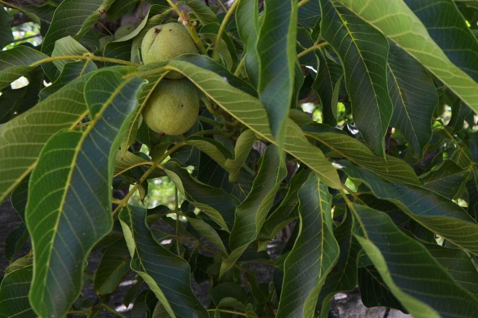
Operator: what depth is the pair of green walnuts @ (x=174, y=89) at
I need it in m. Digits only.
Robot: 0.684
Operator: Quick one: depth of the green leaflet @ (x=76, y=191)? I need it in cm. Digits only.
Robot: 53.8
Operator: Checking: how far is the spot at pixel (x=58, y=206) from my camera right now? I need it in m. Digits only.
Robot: 0.532
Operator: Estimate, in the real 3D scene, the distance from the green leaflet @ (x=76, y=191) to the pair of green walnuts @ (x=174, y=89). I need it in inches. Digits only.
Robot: 6.2
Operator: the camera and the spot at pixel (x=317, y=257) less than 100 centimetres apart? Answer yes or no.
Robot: Yes.
